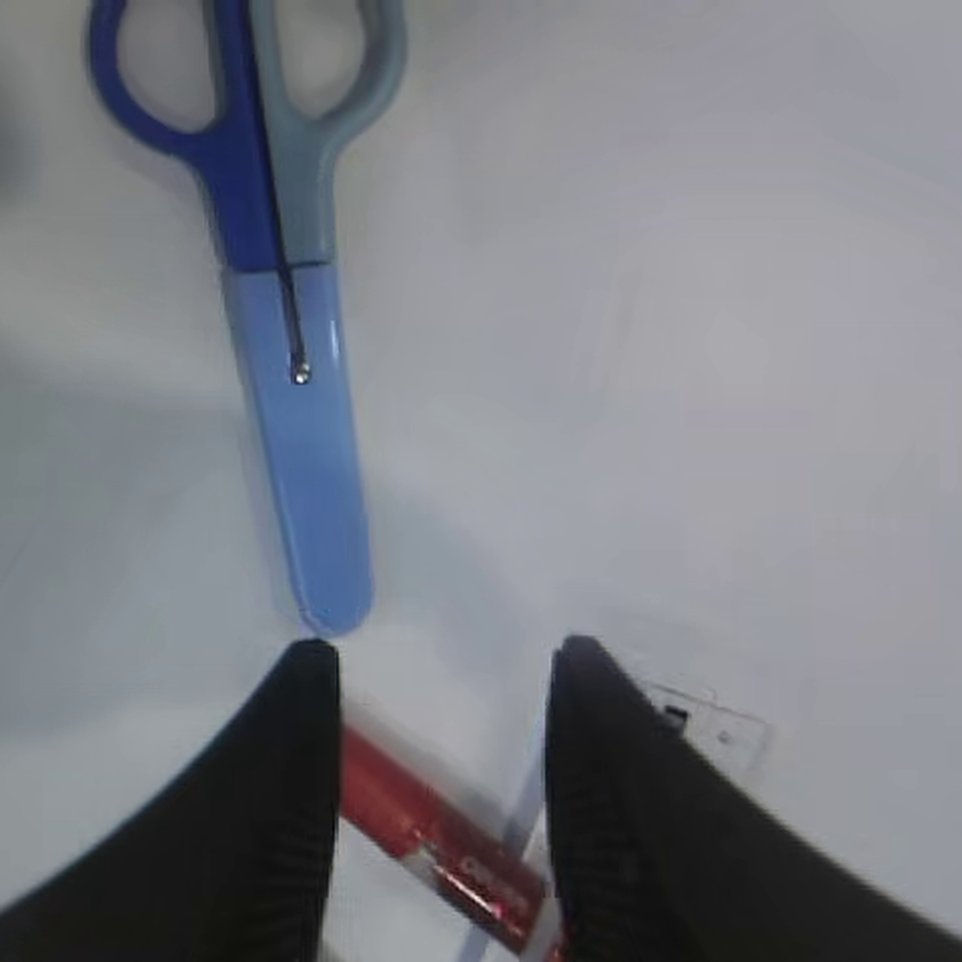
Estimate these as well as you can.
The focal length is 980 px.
### What is the depth gap between the gripper fingertips and the scissors, along the approach direction only (inches)? Digits only.
2.9

### In the wrist image, what vertical offset does the scissors have from the end effector's pointing axis (inches)? Digits only. Count up as positive.
2.3

### Give the horizontal offset in the image from the fingertips to the scissors. Give it in inches. Digits only. Positive means right.
-1.2

